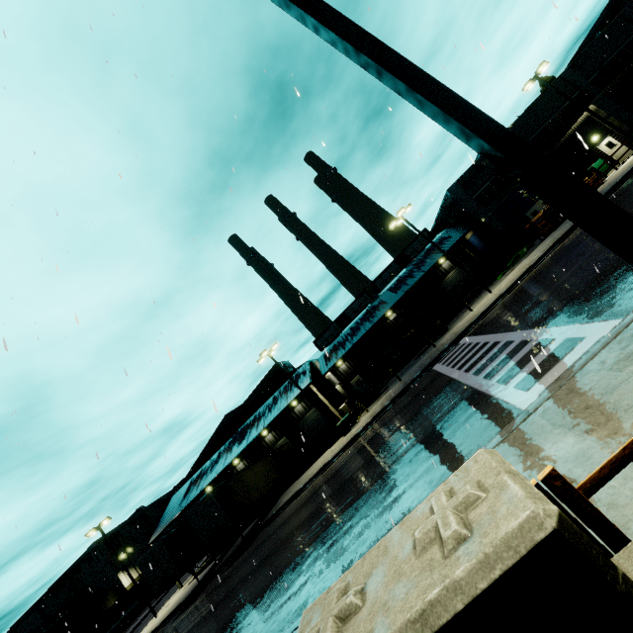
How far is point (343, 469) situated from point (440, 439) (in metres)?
9.30

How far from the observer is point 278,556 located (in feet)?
44.4

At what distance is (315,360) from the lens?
4056 centimetres

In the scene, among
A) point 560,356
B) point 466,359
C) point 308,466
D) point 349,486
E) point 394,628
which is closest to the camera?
point 394,628

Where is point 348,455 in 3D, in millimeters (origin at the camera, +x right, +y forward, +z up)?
(1974, 19438, -8534)

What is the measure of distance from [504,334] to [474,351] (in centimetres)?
216

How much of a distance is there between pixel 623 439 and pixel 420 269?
35103 mm

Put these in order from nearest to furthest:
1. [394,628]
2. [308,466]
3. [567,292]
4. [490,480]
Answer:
[394,628], [490,480], [567,292], [308,466]

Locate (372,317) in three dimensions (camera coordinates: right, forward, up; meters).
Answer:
(6.70, 37.97, -0.18)

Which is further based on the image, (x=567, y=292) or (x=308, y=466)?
(x=308, y=466)

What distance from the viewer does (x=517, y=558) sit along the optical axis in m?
1.41

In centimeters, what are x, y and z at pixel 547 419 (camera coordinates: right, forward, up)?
(403, 552, -180)

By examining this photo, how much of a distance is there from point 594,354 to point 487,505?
6031mm

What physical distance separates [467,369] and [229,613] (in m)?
13.7

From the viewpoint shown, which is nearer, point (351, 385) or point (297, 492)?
point (297, 492)

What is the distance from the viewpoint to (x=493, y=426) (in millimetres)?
7559

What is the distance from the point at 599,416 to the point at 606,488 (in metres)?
1.37

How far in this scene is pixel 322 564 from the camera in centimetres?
904

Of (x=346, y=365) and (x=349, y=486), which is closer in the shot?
(x=349, y=486)

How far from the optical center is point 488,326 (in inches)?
680

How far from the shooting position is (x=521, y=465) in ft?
16.7

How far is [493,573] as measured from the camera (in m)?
1.43

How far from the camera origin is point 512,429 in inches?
241
